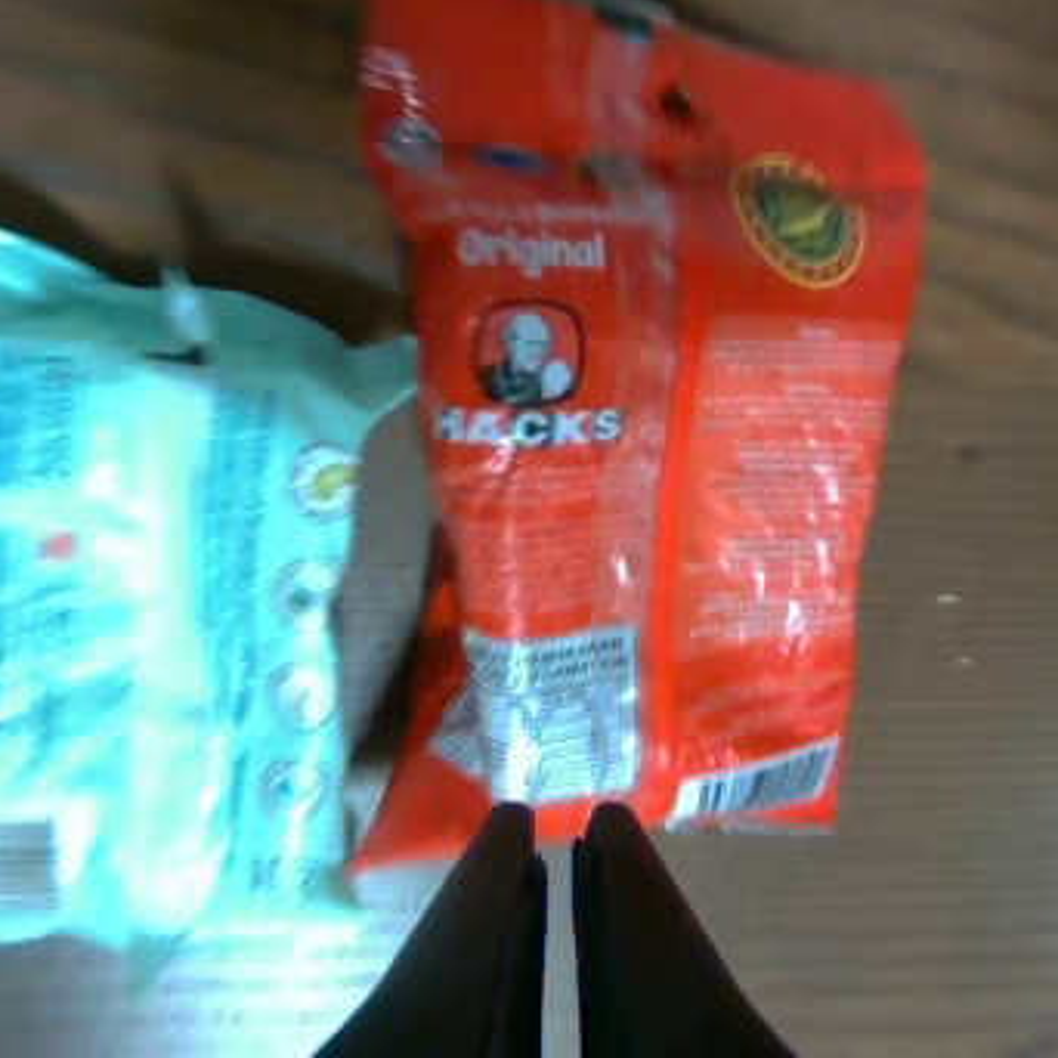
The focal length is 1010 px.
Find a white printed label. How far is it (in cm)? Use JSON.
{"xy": [536, 731], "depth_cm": 17.4}
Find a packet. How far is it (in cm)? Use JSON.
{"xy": [654, 187], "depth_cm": 17.0}
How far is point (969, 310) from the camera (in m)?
0.227
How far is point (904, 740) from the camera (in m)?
0.247
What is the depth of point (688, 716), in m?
0.188
